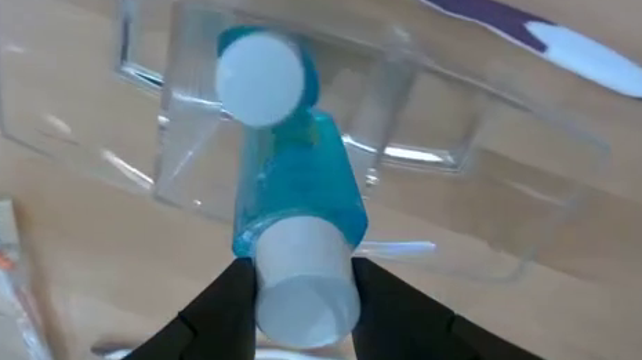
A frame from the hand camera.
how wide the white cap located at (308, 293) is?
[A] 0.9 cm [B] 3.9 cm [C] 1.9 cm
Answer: [C] 1.9 cm
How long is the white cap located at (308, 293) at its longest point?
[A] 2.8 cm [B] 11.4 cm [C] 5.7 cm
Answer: [A] 2.8 cm
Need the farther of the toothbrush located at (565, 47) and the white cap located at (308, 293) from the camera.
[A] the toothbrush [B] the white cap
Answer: [A] the toothbrush
